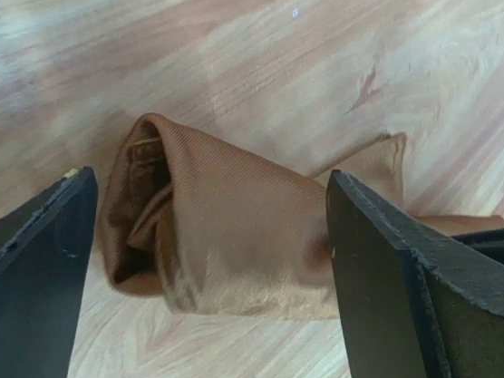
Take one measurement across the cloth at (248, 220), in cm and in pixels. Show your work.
True size: about 5.0 cm
Opposite edges: (240, 315), (254, 154)
Size in pixels = sqrt((254 - 240)^2 + (315 - 154)^2) = 162 px
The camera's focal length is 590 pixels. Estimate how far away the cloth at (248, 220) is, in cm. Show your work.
Distance from the camera = focal length * true size / size in pixels = 590 * 5.0 / 162 = 18.2 cm
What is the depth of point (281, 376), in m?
0.241
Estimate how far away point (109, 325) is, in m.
0.180
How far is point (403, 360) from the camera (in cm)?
9.0
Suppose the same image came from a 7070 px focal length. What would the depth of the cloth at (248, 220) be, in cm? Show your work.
Distance from the camera = focal length * true size / size in pixels = 7070 * 5.0 / 162 = 218.2 cm
